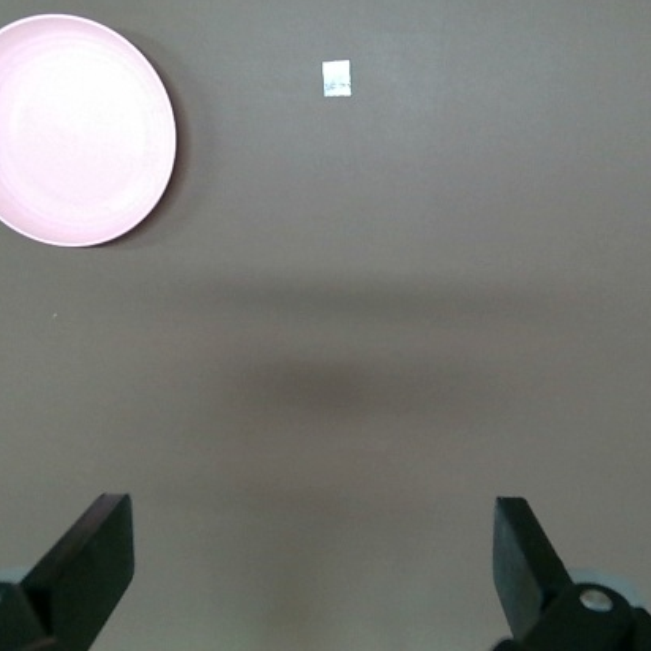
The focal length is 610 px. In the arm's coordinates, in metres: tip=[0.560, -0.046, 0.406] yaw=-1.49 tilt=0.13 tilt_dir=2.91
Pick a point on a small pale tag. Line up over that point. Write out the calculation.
Small pale tag: pixel (335, 78)
Going straight down, the gripper lands at: (360, 251)
Error right in the image ≈ -0.020 m
Error up in the image ≈ 0.155 m
Image right, in the arm's axes = (cos(yaw), sin(yaw)) = (cos(-1.49), sin(-1.49)) = (0.081, -0.997)
Image up, in the arm's axes = (-sin(yaw), cos(yaw)) = (0.997, 0.081)
Move = error right * image right + error up * image up = -0.020 * (0.081, -0.997) + 0.155 * (0.997, 0.081) = (0.153, 0.032) m
Target = tip + move = (0.560, -0.046) + (0.153, 0.032) = (0.713, -0.014) m
Distance to move = sqrt(0.153^2 + 0.032^2) = 0.156 m
Lined up already (within 0.02 m)? 0.156 >= 0.02, so no
